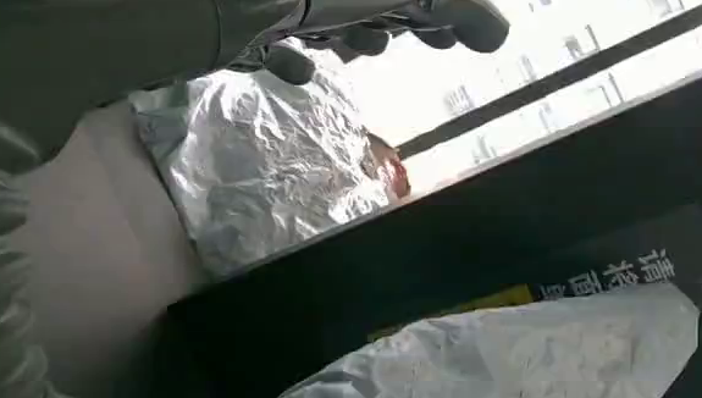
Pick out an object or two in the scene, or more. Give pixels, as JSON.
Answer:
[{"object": "parcel", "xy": [491, 387]}]

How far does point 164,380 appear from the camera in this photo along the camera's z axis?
1.037 ft

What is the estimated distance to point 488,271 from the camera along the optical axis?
0.266m

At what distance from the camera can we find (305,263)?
303 mm

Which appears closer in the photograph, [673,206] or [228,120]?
[673,206]

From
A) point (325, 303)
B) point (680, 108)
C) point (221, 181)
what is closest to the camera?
point (680, 108)

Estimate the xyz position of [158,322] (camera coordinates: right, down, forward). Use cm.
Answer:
(-11.6, 7.5, 32.8)

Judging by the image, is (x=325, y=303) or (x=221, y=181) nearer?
(x=325, y=303)

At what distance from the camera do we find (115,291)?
0.311 metres

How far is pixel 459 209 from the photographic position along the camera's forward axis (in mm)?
265

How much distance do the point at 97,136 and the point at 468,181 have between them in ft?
0.795

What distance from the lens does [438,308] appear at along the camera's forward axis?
279 millimetres

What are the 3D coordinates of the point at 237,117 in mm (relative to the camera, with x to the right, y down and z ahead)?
(-95, -68, 446)

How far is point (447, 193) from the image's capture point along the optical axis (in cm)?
26.6

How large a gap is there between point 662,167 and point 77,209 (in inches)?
12.12

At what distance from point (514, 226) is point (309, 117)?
0.960 ft

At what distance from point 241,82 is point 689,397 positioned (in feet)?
1.297

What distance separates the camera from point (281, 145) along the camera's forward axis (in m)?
0.458
